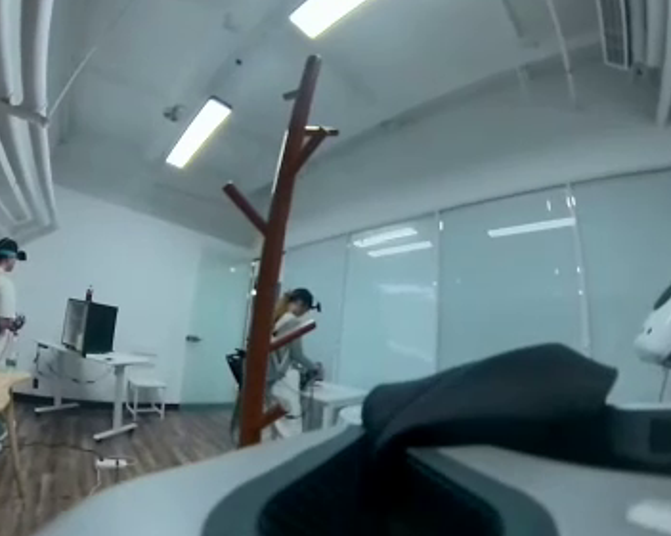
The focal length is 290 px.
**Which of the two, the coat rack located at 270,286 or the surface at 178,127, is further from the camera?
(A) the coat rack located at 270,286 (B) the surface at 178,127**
(B) the surface at 178,127

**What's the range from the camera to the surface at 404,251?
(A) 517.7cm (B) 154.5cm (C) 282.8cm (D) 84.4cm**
(C) 282.8cm

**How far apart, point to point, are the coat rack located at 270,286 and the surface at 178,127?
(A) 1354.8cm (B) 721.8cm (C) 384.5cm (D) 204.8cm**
(C) 384.5cm

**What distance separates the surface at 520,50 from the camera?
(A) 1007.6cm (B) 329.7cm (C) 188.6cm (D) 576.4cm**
(C) 188.6cm

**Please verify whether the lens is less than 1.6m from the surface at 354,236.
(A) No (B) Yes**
(A) No

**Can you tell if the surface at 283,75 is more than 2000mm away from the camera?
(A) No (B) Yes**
(B) Yes

